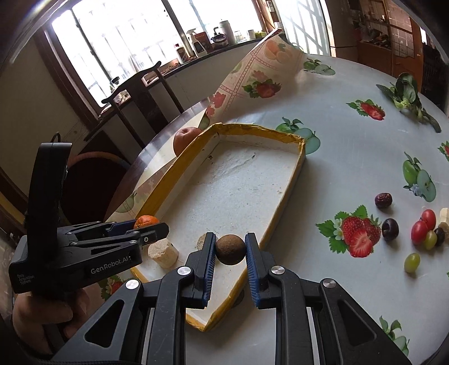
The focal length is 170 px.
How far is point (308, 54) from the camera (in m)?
0.345
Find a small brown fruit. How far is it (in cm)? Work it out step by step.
Pixel: (229, 247)
Endpoints: (230, 234), (230, 265)
Apparent size = 265 - 234 = 31 px
Physical size ≈ 2.0 cm
Distance from the camera = focal length × physical size / apparent size = 170 × 2.0 / 31 = 11.0 cm
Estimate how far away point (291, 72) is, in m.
0.352
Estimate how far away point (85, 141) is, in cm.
85.1
